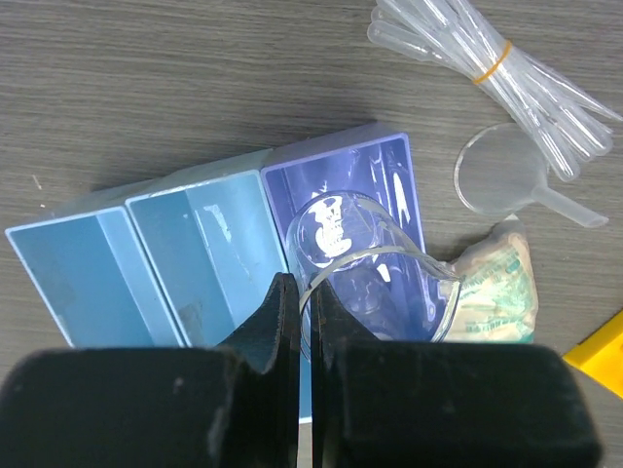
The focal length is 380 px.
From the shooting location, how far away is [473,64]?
0.682 ft

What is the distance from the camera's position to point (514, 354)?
0.03m

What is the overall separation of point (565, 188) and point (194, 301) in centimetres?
26.2

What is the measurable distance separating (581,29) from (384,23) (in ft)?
0.40

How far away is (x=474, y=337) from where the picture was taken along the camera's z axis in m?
0.28

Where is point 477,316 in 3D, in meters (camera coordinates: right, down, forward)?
(0.119, 0.058, 0.275)

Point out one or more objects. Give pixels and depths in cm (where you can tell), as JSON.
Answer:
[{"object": "green-beige packet", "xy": [496, 292], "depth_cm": 26.4}, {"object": "organiser", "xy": [156, 253], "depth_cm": 21.2}, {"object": "round clear dish", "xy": [501, 180]}]

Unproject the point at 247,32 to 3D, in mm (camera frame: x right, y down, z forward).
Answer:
(-39, -123, 230)

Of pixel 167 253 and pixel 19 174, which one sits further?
pixel 19 174

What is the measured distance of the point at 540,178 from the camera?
0.850 feet

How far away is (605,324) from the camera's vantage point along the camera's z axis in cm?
30.1

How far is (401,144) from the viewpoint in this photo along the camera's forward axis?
0.18 metres

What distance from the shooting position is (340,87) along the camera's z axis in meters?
0.24

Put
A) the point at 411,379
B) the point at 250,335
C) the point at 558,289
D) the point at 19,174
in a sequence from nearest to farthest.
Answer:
the point at 411,379 < the point at 250,335 < the point at 19,174 < the point at 558,289

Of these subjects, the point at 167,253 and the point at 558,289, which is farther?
the point at 558,289

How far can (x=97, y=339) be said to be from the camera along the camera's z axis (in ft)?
0.84

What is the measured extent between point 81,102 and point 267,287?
0.587 feet

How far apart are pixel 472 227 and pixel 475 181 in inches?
1.34
